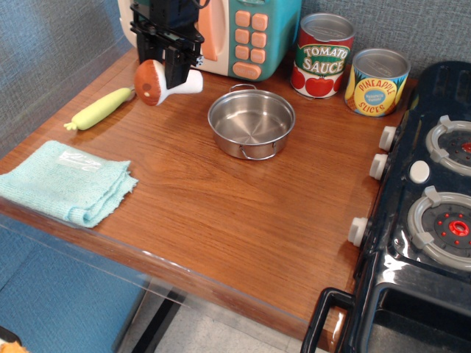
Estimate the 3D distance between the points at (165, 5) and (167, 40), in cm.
4.2
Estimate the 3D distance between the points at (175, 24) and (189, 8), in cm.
2.3
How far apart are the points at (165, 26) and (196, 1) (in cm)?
4.3
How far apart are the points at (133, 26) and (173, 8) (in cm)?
7.3
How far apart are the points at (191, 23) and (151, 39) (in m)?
0.05
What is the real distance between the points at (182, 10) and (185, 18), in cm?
1.1
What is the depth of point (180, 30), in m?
0.45
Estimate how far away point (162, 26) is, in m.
0.45
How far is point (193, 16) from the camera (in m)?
0.47
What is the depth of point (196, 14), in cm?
47.0
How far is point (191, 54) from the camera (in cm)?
45.4
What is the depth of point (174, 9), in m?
0.44
